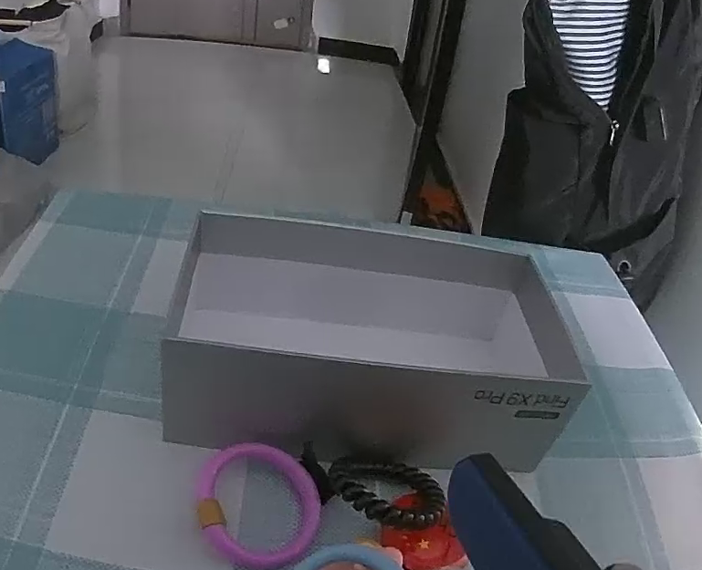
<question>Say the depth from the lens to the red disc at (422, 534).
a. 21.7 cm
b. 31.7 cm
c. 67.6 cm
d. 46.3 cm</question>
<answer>a</answer>
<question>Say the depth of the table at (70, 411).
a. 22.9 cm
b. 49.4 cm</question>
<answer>a</answer>
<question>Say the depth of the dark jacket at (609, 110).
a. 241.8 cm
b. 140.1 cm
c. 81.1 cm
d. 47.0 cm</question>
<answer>d</answer>
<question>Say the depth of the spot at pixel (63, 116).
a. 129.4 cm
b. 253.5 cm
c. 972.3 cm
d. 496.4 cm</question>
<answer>a</answer>
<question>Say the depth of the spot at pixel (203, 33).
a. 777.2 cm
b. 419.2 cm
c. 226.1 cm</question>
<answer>c</answer>
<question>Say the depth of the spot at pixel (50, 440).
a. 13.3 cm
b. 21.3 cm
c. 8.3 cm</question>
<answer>b</answer>
